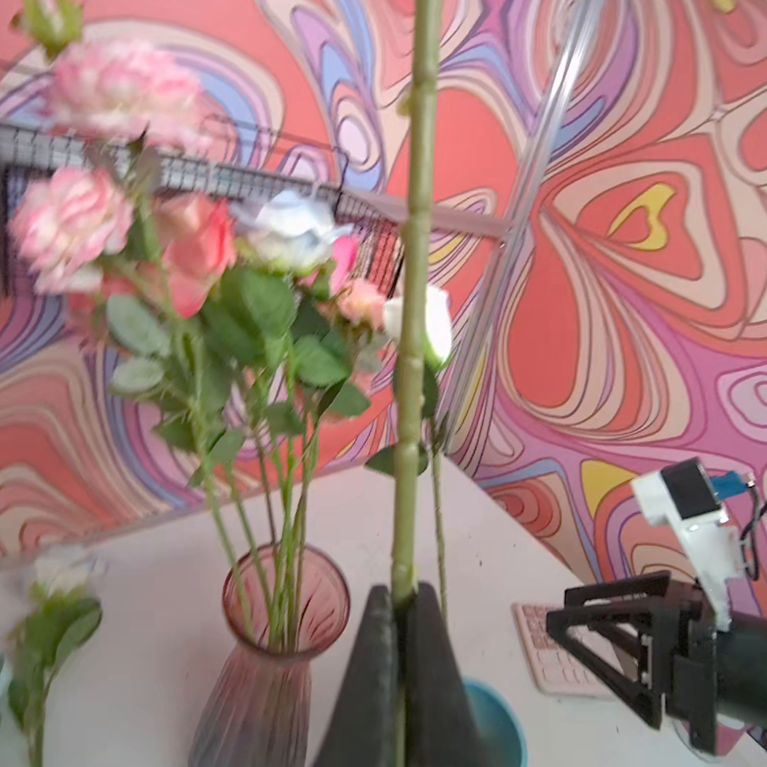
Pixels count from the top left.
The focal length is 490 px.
Left or right of the claw is the leaf at x=136, y=327?
Left

Distance the end effector must still advance to come level with the leaf at x=136, y=327? Measure in cm.
20.7 cm

